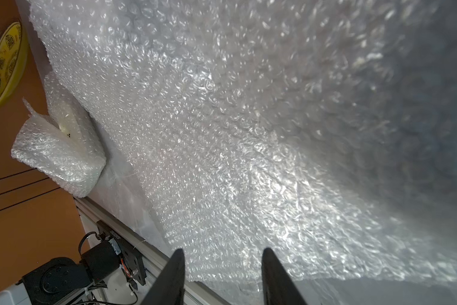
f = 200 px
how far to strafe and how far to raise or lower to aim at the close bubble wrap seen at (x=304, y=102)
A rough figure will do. right: 4 cm and up: 6 cm
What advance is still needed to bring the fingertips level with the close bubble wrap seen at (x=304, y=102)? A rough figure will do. around 5 cm
